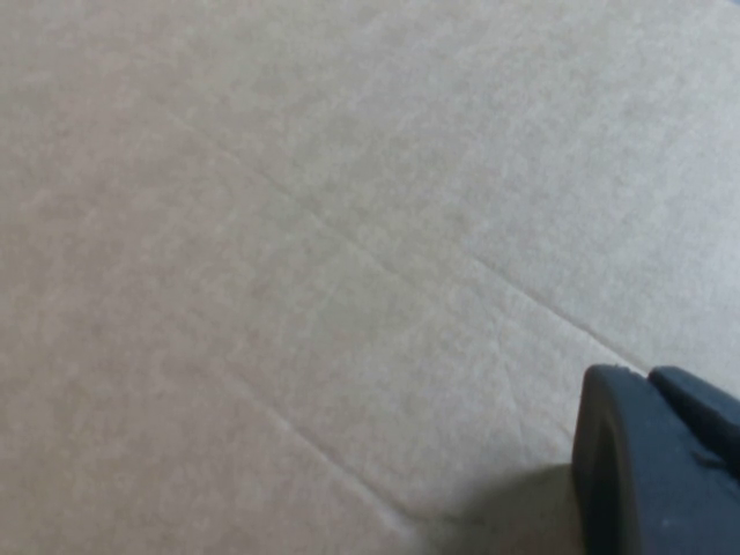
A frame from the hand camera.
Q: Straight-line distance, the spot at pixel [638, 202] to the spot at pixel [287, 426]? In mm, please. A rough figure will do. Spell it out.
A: Ninety-nine millimetres
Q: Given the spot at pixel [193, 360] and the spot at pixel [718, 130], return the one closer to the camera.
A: The spot at pixel [193, 360]
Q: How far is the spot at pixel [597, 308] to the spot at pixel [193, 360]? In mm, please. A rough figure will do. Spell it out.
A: Eighty-three millimetres
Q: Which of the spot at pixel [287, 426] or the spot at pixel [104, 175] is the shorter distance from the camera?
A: The spot at pixel [287, 426]
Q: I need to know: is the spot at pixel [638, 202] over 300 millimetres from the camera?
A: Nope
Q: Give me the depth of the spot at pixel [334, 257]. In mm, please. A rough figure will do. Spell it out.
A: One hundred fifty-five millimetres
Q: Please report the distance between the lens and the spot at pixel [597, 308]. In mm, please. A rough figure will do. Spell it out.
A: One hundred forty-eight millimetres
